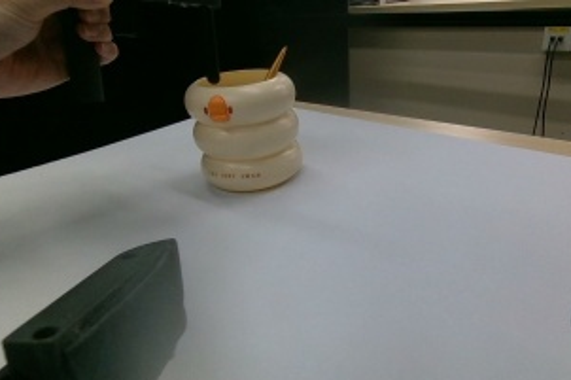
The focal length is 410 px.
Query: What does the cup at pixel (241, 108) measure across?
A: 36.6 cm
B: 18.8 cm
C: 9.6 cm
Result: C
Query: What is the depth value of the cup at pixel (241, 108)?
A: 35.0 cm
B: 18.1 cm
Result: A
